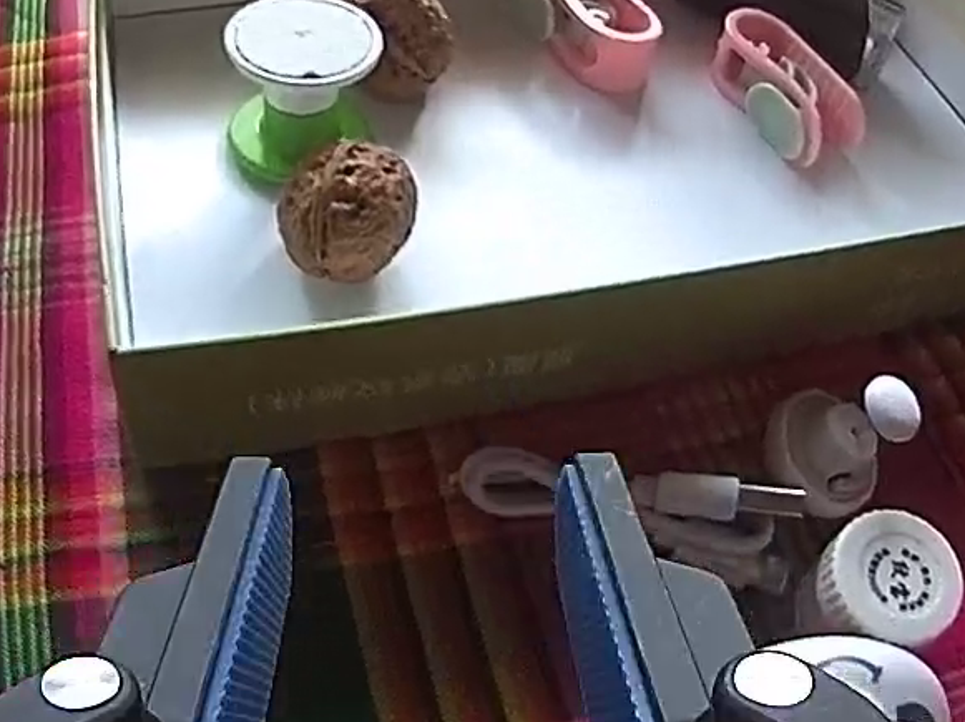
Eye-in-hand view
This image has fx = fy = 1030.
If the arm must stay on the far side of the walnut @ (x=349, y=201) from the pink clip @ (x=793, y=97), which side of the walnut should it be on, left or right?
Left.

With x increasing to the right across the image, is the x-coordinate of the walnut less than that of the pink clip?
Yes.

